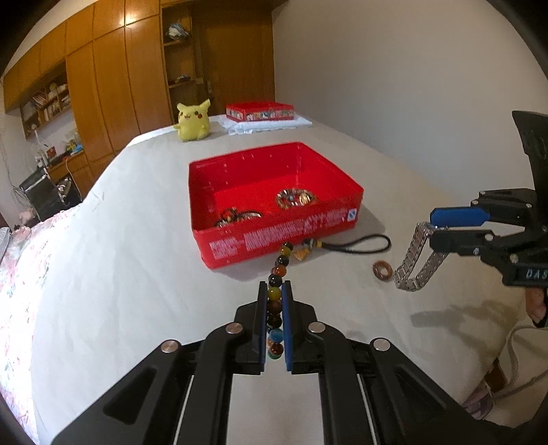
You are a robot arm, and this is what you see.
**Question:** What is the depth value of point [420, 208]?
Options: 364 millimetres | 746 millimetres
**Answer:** 364 millimetres

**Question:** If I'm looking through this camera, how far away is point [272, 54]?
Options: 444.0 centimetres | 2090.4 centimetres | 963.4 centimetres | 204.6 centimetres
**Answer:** 204.6 centimetres

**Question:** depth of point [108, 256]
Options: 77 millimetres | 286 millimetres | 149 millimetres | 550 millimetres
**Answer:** 286 millimetres

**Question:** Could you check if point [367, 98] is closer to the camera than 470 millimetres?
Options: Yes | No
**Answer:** No

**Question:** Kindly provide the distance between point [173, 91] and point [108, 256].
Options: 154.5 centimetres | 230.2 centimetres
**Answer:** 230.2 centimetres

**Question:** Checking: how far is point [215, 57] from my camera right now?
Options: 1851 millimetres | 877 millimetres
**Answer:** 1851 millimetres

